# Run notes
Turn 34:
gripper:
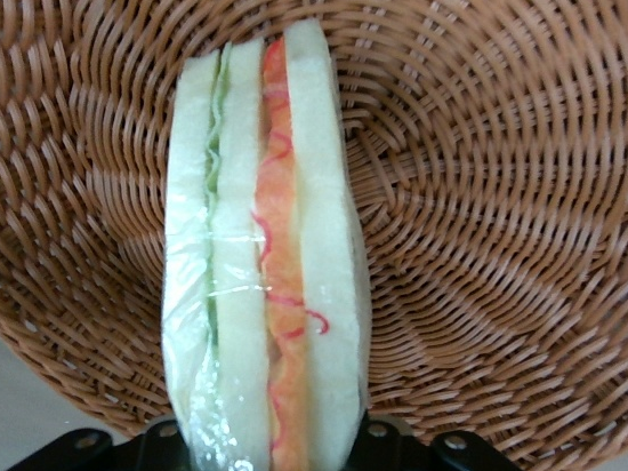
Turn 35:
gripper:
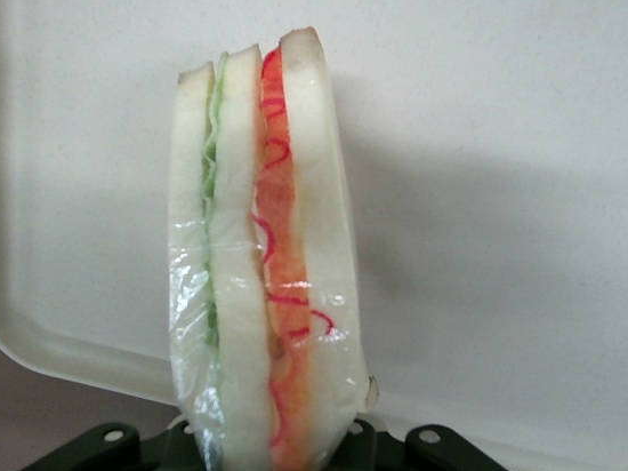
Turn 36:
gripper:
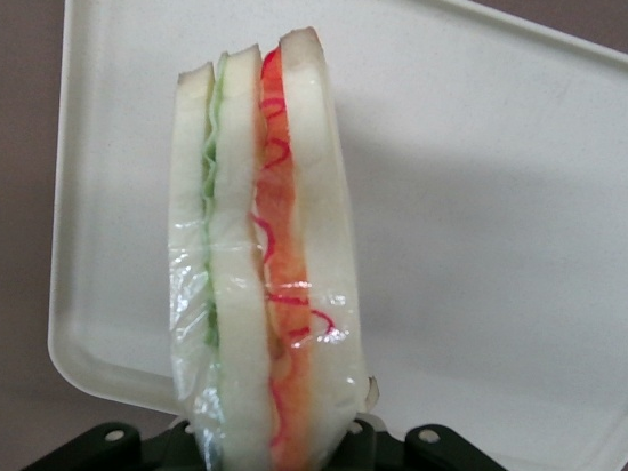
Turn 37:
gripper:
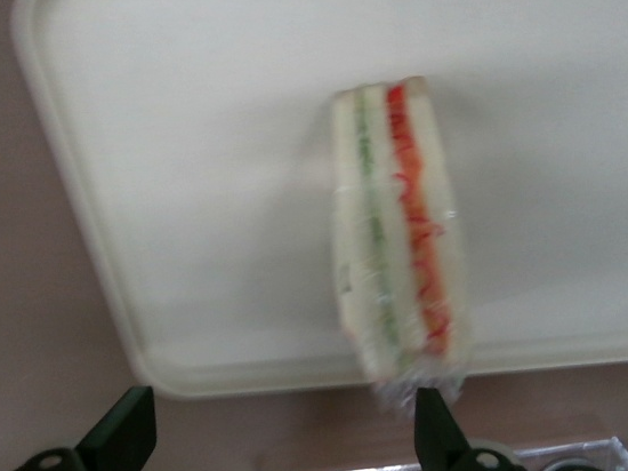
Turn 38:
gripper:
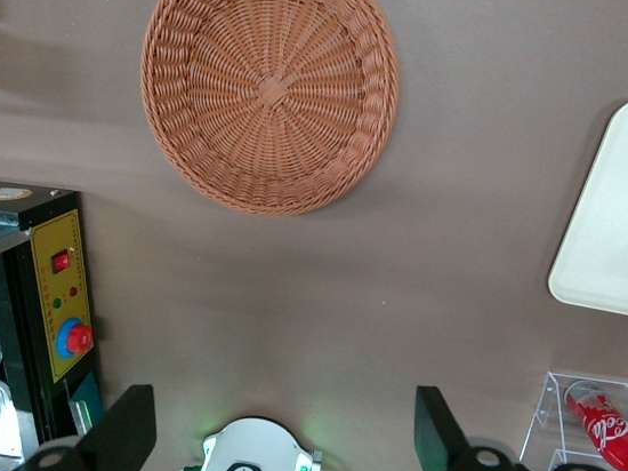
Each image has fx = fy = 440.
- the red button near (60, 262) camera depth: 0.612 m.
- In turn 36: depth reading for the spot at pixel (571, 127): 0.221 m.
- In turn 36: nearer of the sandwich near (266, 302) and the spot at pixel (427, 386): The sandwich near (266, 302).
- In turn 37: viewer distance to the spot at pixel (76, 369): 0.325 m.
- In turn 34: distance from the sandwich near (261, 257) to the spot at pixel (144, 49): 0.101 m.
